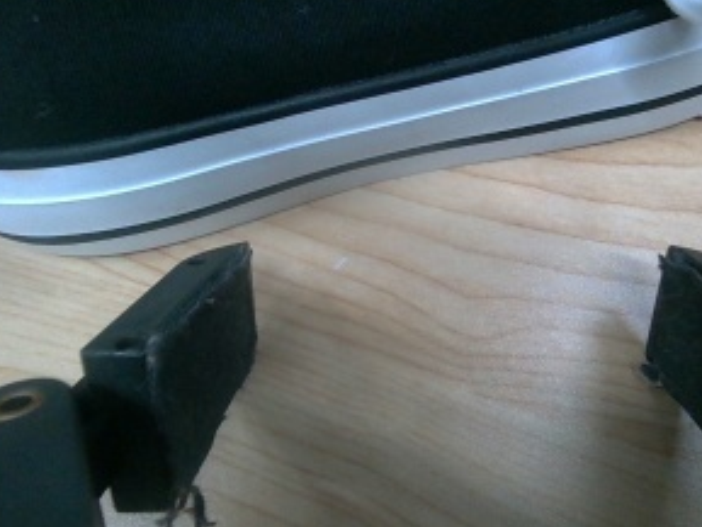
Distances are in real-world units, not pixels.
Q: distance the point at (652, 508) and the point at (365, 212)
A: ~79 millimeters
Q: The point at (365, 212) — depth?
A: ~118 millimeters
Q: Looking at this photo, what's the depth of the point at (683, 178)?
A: ~115 millimeters
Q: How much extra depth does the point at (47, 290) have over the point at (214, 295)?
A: ~39 millimeters
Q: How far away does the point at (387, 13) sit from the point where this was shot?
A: ~87 millimeters
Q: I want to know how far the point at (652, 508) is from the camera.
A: ~86 millimeters
